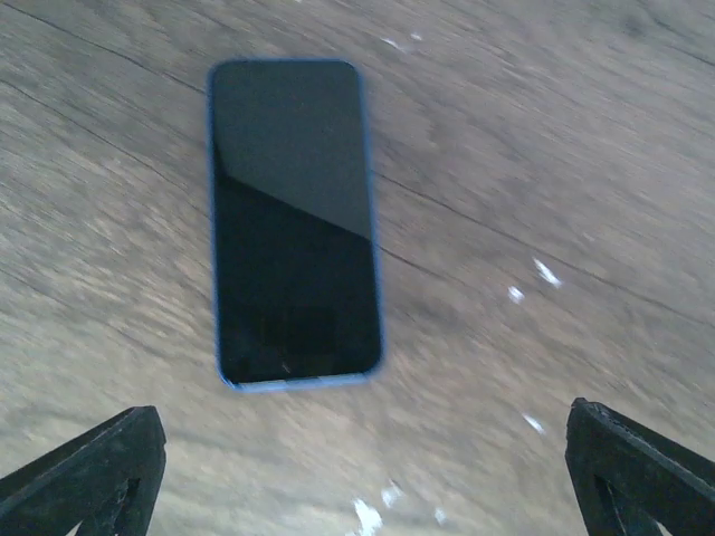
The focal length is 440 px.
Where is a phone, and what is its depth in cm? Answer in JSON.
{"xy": [296, 270], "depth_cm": 18.9}
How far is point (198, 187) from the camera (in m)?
0.197
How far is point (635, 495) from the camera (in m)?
0.071
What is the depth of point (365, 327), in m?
0.189
